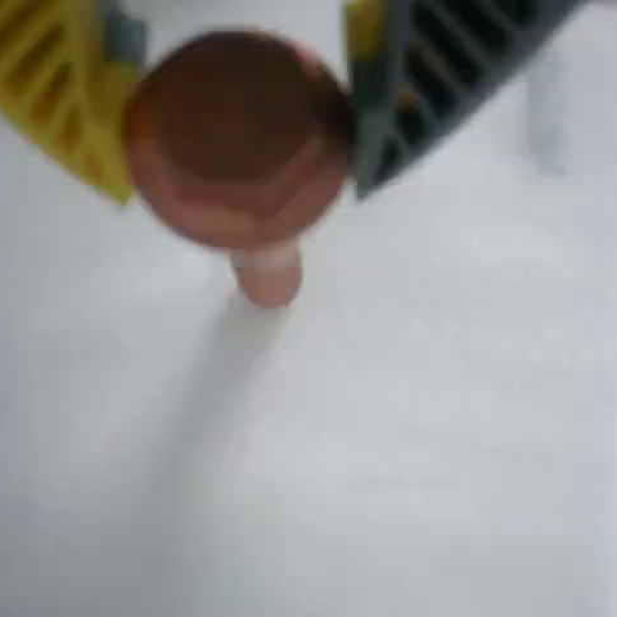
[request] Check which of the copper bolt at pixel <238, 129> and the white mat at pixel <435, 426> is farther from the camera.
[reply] the white mat
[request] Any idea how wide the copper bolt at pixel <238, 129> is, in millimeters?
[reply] 32 mm
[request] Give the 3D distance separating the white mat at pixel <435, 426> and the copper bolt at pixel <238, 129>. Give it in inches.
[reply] 5.8 in
